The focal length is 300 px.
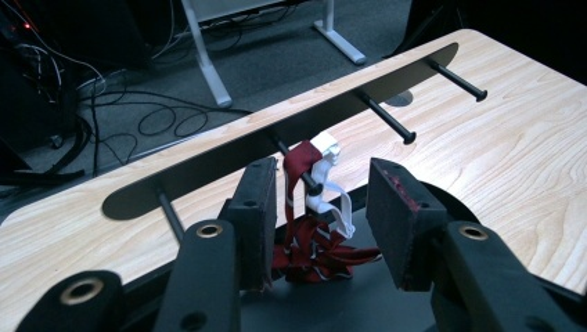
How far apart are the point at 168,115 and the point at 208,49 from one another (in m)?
0.571

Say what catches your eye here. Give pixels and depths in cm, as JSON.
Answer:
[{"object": "black metal peg rack", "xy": [291, 127], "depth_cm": 16.9}]

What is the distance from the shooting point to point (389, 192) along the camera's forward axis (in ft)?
0.282

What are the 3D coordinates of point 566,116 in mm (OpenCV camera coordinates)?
(380, -69, 415)

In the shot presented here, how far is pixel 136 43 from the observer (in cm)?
132.8

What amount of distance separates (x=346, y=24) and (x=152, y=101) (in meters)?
1.236

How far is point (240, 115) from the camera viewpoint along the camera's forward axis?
1410 millimetres

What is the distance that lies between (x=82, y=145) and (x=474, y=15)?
5.733 ft

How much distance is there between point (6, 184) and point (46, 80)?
577 mm

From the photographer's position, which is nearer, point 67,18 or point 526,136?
point 526,136

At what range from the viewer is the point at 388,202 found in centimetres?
8.8

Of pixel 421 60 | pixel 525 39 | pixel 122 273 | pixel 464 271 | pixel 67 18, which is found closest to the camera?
pixel 464 271

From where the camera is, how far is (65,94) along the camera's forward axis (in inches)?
55.64

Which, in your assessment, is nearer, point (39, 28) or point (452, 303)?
point (452, 303)

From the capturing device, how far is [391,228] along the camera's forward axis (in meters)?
0.086

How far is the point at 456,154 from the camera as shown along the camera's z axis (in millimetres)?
387

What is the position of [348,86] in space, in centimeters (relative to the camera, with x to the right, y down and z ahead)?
(8.7, -12.9, 48.3)

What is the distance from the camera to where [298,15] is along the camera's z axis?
1.960m
